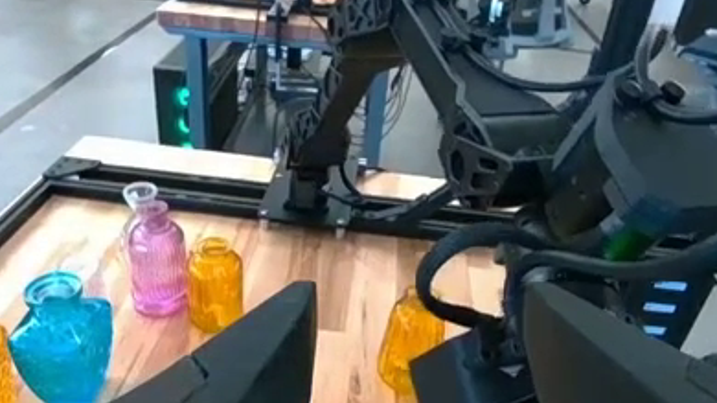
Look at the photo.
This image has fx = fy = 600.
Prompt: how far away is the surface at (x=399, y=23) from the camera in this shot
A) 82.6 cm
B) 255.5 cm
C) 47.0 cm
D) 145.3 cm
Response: C

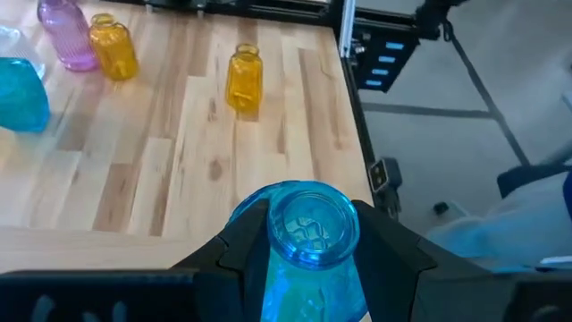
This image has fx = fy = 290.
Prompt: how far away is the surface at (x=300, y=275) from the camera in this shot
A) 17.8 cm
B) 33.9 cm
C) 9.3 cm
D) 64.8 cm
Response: C

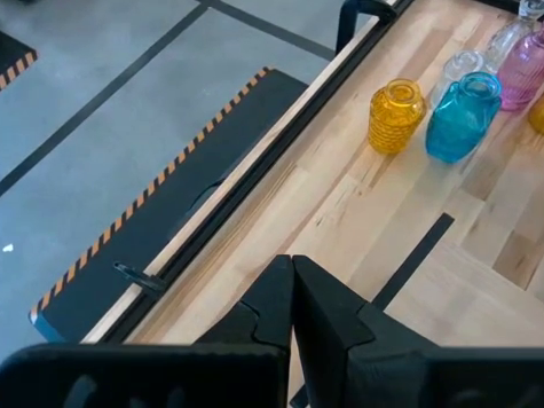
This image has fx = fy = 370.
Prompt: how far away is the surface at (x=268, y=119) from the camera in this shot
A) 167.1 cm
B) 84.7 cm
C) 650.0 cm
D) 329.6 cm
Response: A

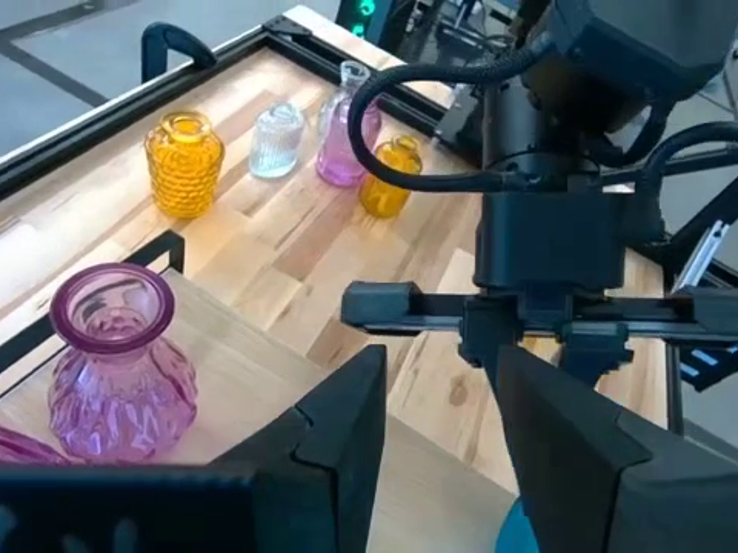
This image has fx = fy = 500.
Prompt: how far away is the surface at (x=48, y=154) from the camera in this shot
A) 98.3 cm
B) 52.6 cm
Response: B

